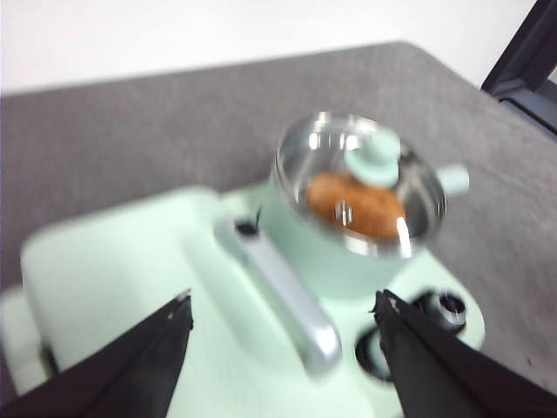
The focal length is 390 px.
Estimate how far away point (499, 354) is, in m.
0.437
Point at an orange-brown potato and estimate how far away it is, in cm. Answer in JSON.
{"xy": [378, 208], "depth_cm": 32.5}
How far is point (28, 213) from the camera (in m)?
0.408
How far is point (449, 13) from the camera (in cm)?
102.9
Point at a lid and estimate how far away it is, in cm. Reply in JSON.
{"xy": [357, 182], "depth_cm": 32.7}
